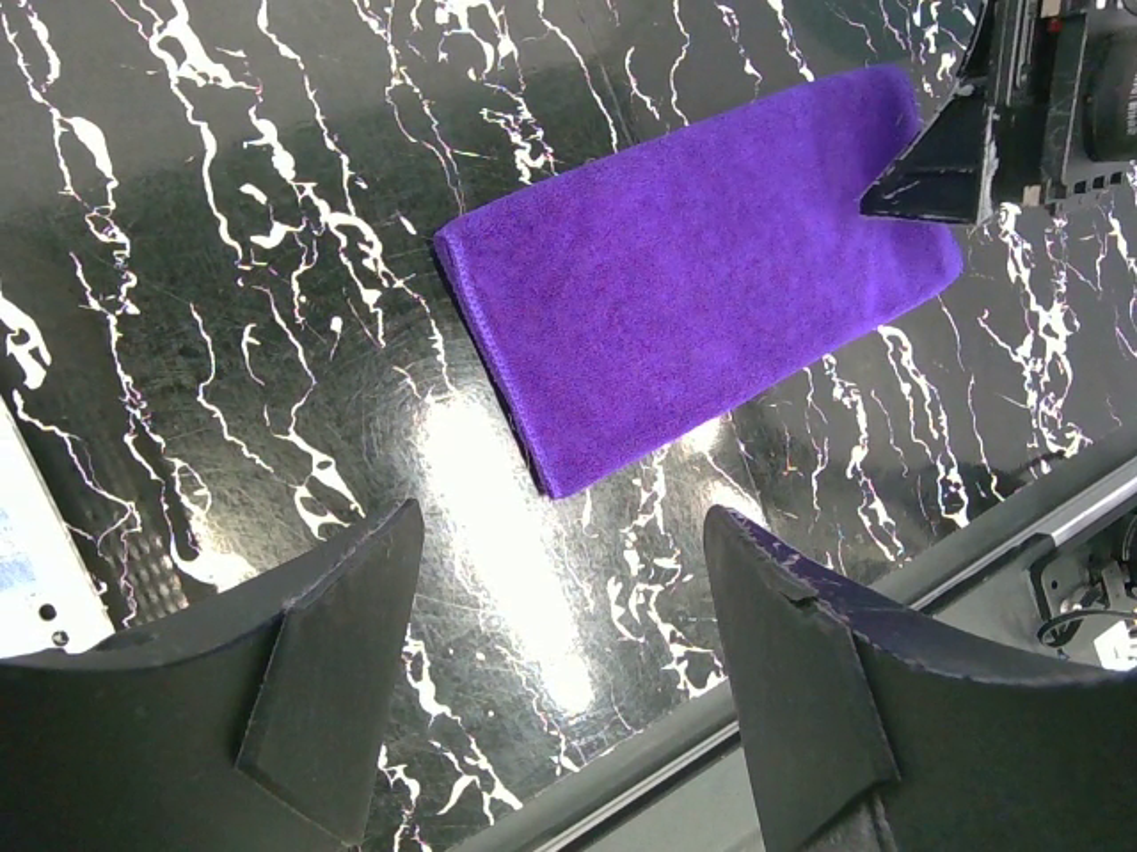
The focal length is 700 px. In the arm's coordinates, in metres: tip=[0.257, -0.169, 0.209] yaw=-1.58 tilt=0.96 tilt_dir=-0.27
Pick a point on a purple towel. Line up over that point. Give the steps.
Purple towel: pixel (645, 288)
Spot straight below the gripper: (425, 488)
Gap right in the image ≈ 0.107 m
Gap up in the image ≈ 0.104 m
Image right, in the arm's axes = (cos(yaw), sin(yaw)) = (cos(-1.58), sin(-1.58)) = (-0.009, -1.000)
Image up, in the arm's axes = (-sin(yaw), cos(yaw)) = (1.000, -0.009)
Move = gap right * image right + gap up * image up = 0.107 * (-0.009, -1.000) + 0.104 * (1.000, -0.009) = (0.103, -0.108) m
New position = tip + move = (0.257, -0.169) + (0.103, -0.108) = (0.360, -0.277) m
Length of the move = sqrt(0.103^2 + (-0.108)^2) = 0.149 m
Lined up before moving (within 0.02 m)? 0.149 >= 0.02, so no
